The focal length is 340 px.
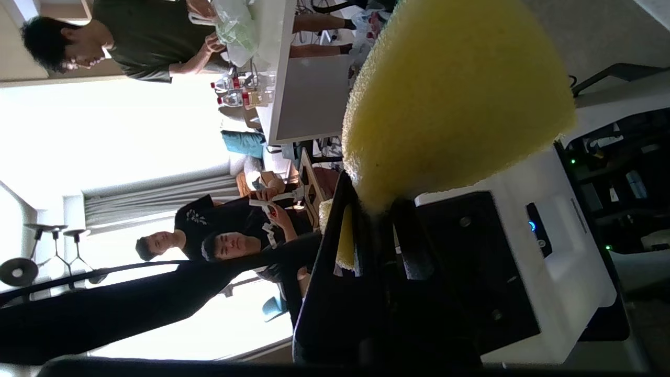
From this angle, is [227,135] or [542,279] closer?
[542,279]

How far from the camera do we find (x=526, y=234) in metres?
0.231

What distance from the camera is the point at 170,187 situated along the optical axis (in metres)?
3.903

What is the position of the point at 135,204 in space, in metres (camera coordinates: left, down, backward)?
(2.157, 0.182, -3.664)

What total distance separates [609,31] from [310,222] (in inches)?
62.30

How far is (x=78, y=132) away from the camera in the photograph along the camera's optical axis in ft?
10.228

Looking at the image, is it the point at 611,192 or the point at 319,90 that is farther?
the point at 319,90

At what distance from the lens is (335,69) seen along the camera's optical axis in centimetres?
198.7

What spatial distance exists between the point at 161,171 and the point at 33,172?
43.12 inches

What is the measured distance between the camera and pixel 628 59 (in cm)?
89.3

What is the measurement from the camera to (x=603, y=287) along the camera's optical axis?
0.339m

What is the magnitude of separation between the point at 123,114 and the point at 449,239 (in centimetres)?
366.9

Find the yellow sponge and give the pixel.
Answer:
(450,95)

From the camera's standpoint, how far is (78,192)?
354.5cm

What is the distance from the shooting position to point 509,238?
207 millimetres

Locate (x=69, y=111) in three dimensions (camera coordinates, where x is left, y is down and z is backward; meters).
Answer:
(2.320, -0.672, -2.951)

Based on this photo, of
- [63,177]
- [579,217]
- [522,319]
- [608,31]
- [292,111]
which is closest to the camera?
[522,319]

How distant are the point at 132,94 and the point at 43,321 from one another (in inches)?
139.43
